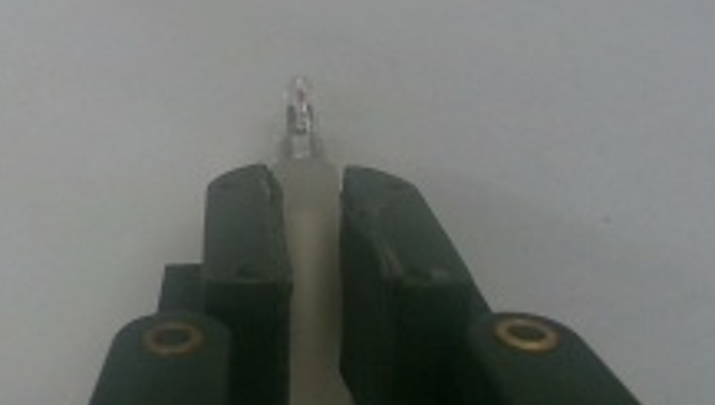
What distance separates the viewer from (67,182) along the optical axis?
11.8 centimetres

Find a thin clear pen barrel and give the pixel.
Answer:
(311,251)

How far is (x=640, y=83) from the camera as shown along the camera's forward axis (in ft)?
0.435

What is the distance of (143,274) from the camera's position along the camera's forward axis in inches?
4.42

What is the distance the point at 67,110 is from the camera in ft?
0.404

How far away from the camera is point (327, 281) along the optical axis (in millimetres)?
96

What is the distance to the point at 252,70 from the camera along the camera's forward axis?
12.9 centimetres

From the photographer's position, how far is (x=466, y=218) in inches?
4.73

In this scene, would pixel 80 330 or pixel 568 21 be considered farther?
pixel 568 21

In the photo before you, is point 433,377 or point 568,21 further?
point 568,21

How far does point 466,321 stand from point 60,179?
2.99 inches

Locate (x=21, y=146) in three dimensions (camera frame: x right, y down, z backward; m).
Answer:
(-0.059, -0.010, -0.120)

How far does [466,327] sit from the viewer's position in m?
0.077

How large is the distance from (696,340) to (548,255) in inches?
0.97

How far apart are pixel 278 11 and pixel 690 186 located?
7.7 centimetres

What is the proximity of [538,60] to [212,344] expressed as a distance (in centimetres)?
8.8

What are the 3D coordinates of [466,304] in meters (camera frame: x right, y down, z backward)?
(0.011, 0.011, -0.077)

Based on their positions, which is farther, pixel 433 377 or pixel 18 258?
pixel 18 258
